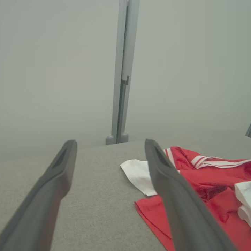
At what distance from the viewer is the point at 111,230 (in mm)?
244

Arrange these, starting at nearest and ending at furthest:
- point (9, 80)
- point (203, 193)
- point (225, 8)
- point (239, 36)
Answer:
point (203, 193)
point (9, 80)
point (225, 8)
point (239, 36)

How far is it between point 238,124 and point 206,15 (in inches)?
28.61

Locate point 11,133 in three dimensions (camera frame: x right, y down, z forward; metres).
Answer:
(-0.416, 0.029, 0.589)

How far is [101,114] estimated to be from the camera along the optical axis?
720 mm

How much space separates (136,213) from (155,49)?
2.056 ft

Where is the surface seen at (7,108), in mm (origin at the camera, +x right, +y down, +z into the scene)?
(-400, -59, 553)

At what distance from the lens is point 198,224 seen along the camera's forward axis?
5.8cm

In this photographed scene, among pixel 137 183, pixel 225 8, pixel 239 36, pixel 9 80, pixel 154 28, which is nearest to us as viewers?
pixel 137 183

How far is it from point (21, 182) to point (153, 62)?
63.4cm

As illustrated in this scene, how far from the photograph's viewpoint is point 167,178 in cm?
7.6

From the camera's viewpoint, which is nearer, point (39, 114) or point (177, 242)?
point (177, 242)

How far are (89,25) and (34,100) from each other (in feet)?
1.029

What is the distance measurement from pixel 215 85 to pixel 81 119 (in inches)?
27.92

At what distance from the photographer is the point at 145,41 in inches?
26.48

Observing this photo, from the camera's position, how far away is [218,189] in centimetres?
28.6

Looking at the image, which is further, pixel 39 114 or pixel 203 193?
pixel 39 114

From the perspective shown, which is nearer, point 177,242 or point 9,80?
point 177,242

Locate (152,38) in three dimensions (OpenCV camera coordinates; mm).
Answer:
(104, -335, 679)

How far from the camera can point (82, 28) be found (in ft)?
1.834

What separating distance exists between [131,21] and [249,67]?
0.732 metres

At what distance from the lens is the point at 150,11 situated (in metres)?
0.633

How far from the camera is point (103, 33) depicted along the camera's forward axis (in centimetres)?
59.5
